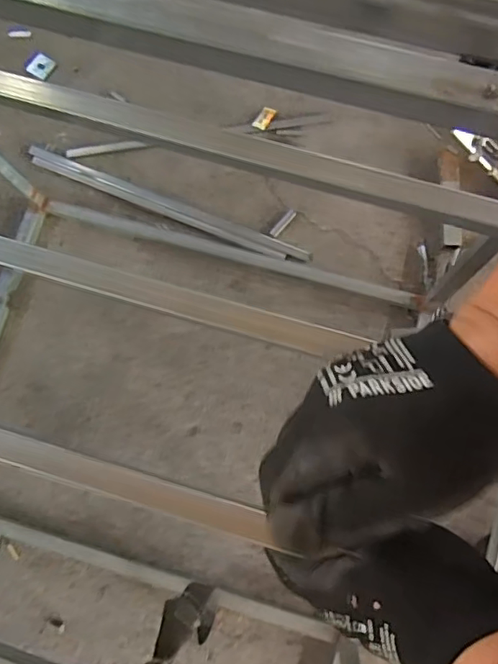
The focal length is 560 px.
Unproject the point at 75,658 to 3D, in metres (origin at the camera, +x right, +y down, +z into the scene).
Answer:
(-0.367, 0.696, 1.227)

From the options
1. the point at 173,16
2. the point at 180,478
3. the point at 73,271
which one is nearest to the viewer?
the point at 73,271

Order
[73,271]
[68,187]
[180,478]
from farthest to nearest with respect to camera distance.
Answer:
1. [68,187]
2. [180,478]
3. [73,271]

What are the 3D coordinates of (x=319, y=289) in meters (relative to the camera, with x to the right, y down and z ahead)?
(0.168, -0.101, 1.313)

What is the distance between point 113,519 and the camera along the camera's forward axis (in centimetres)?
127.6

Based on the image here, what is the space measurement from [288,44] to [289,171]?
17.9cm

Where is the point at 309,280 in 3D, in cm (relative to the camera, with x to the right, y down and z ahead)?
(14.4, -12.2, 131.8)

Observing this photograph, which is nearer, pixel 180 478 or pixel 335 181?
pixel 335 181

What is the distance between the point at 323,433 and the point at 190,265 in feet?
3.83

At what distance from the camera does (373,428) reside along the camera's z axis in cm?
23.2

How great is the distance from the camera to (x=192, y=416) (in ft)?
4.22

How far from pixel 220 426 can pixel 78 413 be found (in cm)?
33.6

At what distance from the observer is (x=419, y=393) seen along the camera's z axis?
0.762 ft

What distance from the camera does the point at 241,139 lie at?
39.0cm

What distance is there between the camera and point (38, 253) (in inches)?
15.03

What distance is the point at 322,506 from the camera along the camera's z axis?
23.9cm

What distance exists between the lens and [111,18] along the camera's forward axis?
0.52 m

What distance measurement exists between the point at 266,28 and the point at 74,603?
47.80 inches

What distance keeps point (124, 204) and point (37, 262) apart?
3.484ft

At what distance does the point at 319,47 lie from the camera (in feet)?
1.60

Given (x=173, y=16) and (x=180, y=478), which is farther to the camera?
(x=180, y=478)

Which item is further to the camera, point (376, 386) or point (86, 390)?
point (86, 390)

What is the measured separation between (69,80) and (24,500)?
41.09 inches
